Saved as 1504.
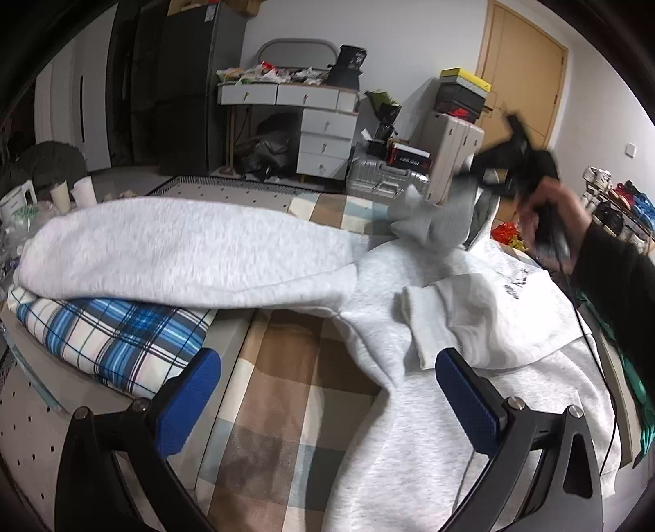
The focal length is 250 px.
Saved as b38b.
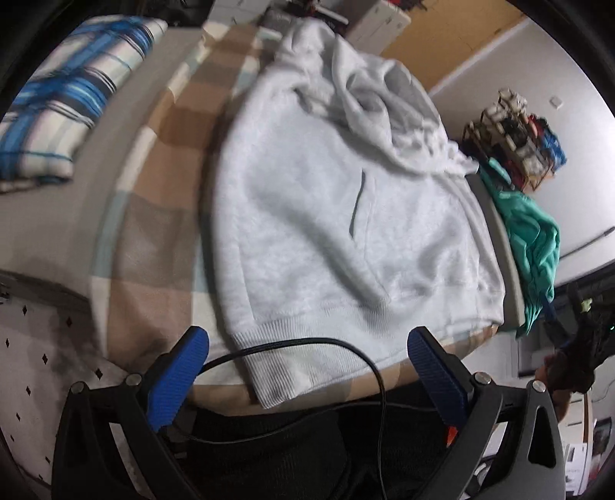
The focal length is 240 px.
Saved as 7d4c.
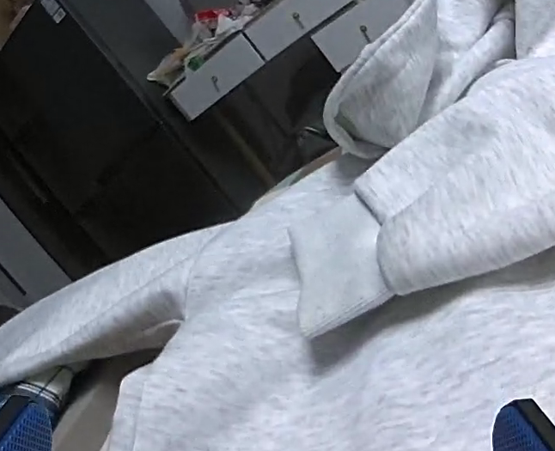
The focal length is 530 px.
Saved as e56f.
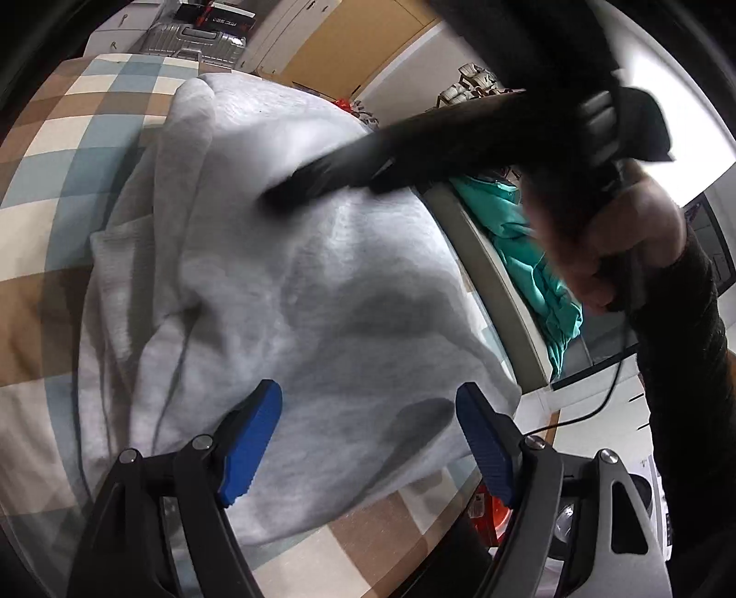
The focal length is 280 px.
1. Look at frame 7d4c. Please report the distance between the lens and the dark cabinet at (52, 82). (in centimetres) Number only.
202.1
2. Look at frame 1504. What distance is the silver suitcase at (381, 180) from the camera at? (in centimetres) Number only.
127.9
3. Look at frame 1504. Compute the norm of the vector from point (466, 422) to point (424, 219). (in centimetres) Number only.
32.6
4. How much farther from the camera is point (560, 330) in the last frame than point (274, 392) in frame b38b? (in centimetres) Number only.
40.6
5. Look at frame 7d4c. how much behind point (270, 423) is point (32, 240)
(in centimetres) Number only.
240.1
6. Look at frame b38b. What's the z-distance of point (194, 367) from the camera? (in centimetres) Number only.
9.0
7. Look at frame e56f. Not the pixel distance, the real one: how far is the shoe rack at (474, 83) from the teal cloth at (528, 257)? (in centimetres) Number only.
128.3
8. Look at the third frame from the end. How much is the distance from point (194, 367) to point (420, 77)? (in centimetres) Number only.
246.5
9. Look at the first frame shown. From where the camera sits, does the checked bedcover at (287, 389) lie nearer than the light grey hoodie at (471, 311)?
Yes.
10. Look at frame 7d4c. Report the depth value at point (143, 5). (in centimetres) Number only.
218.7
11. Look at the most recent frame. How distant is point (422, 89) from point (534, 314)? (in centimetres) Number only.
192.7
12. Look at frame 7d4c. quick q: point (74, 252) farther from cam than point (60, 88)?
Yes.
